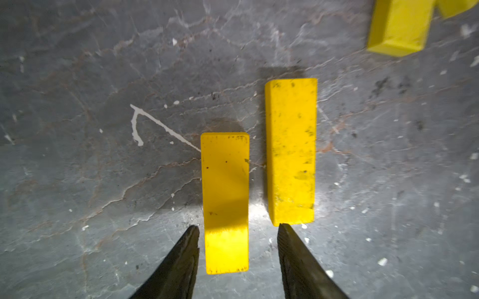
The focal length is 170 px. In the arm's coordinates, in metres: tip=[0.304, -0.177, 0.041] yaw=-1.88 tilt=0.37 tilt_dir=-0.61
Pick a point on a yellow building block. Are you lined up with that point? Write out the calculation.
Yellow building block: at (401, 18)
Spot straight below the gripper: (236, 222)
Offset right in the picture: about 0.103 m
Offset up in the picture: about 0.119 m
Picture right, in the arm's axes = (cos(yaw), sin(yaw)) = (cos(-1.88), sin(-1.88)) = (-0.304, -0.953)
Picture up, in the arm's axes = (-sin(yaw), cos(yaw)) = (0.953, -0.304)
Move = offset right * picture right + offset up * picture up = 0.103 * (-0.304, -0.953) + 0.119 * (0.953, -0.304) = (0.082, -0.134) m
Target = tip + move = (0.304, -0.177) + (0.082, -0.134) = (0.386, -0.311) m
Length of the move = sqrt(0.082^2 + (-0.134)^2) = 0.157 m
Lined up (within 0.02 m)? 0.157 >= 0.02, so no
